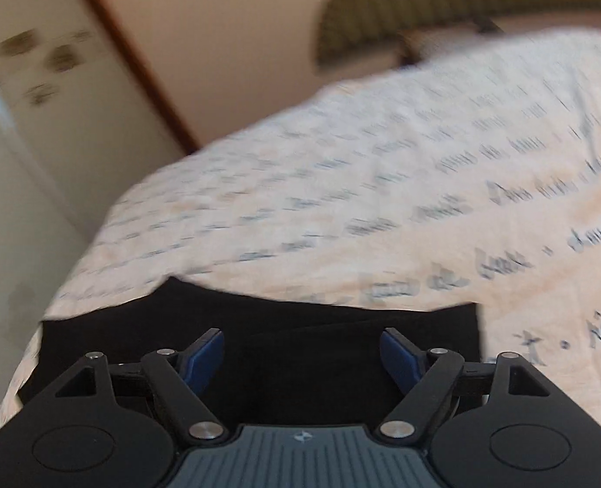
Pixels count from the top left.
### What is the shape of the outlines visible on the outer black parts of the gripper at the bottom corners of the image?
The outlines are oval.

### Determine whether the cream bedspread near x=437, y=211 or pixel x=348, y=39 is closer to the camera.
The cream bedspread near x=437, y=211.

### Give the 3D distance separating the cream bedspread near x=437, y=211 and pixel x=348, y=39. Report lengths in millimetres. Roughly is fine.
1186 mm.

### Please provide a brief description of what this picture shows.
The picture shows a dark piece of fabric lying on a light-coloured, patterned bed cover, with the black and blue fingers of a gripper in the foreground.

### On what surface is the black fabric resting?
The black fabric is resting on what appears to be a bed with a pale cover bearing dark, script-like markings.

